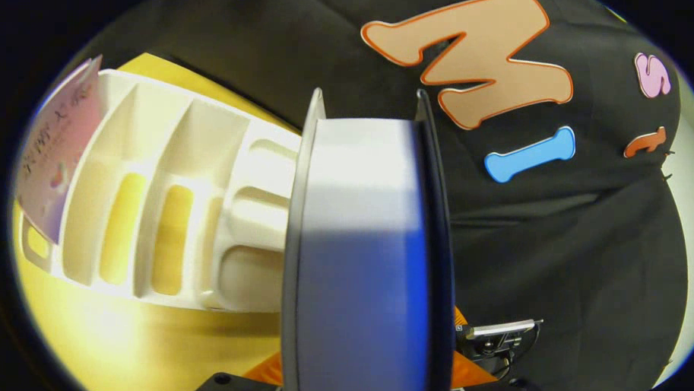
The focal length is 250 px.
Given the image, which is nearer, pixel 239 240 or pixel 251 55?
pixel 239 240

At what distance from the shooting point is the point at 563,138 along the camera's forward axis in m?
0.331

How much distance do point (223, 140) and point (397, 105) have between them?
1.006ft

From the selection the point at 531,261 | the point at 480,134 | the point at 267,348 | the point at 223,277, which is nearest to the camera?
the point at 223,277

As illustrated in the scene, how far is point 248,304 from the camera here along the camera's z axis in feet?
0.672

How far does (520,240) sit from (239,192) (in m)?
0.694

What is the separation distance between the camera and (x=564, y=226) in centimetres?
45.9

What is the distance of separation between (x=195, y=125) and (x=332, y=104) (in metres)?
0.274

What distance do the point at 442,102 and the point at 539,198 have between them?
0.358 m

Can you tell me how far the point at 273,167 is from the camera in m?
0.271

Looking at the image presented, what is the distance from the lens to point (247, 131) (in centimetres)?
25.1

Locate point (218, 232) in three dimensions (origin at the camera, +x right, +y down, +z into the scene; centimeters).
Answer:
(-12.5, 3.6, 20.9)

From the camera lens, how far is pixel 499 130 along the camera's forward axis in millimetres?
391

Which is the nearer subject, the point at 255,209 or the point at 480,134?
the point at 255,209

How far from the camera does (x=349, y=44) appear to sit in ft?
1.035

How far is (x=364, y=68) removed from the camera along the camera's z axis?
1.171 feet

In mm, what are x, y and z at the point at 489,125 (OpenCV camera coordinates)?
(266, -162, 392)

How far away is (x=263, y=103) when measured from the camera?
1.525 ft

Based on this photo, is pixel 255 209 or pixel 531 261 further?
pixel 531 261

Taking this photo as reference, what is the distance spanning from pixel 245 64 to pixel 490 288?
1.026 metres

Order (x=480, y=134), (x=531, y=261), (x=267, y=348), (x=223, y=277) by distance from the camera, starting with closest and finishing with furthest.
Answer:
(x=223, y=277), (x=267, y=348), (x=480, y=134), (x=531, y=261)

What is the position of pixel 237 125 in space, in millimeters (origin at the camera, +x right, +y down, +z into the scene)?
(-127, -95, 252)
